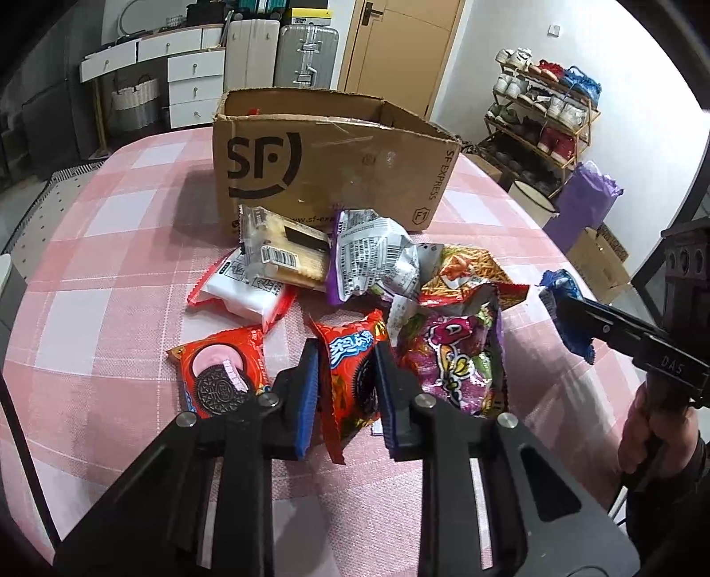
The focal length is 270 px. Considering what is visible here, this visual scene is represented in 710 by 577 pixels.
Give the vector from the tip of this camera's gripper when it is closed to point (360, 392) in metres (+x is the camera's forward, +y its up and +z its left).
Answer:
(-0.025, -0.012, -0.005)

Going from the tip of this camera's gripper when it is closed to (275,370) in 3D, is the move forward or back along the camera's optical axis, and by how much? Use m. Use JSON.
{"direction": "forward", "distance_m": 0.066}

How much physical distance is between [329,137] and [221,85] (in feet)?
6.842

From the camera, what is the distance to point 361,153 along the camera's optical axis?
235 millimetres

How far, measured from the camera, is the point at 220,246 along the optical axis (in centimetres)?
27.1

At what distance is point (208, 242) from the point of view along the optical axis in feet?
0.890

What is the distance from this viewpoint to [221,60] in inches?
52.96

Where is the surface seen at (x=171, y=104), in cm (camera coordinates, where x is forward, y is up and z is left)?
(146.3, 134.9, 136.8)

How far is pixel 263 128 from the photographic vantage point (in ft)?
0.628

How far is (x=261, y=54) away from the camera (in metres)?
1.411

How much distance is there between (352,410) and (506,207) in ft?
1.797

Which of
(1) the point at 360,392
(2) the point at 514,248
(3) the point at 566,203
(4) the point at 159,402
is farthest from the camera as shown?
(3) the point at 566,203

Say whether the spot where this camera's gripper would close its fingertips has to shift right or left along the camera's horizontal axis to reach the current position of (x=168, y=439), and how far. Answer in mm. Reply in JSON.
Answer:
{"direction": "left", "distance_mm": 48}

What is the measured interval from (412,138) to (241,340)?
23.1 centimetres

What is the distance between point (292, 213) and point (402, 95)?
316.0cm

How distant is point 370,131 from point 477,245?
0.240 meters

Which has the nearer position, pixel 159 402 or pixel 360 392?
pixel 360 392

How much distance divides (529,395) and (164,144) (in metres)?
0.728

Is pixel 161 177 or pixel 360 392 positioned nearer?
pixel 360 392

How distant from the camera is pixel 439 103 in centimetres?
274.3

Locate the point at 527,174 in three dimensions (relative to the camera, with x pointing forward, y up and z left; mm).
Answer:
(1651, 798, -1376)

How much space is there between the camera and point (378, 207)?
29.2cm

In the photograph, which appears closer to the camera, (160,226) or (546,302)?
(546,302)

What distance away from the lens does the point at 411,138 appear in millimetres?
233

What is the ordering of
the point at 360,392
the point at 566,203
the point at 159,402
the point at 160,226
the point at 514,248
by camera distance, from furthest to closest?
the point at 566,203
the point at 514,248
the point at 160,226
the point at 159,402
the point at 360,392

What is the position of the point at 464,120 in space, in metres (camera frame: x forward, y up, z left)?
(2.452, 1.754, -1.289)

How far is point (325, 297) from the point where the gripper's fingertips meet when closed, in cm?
12.6
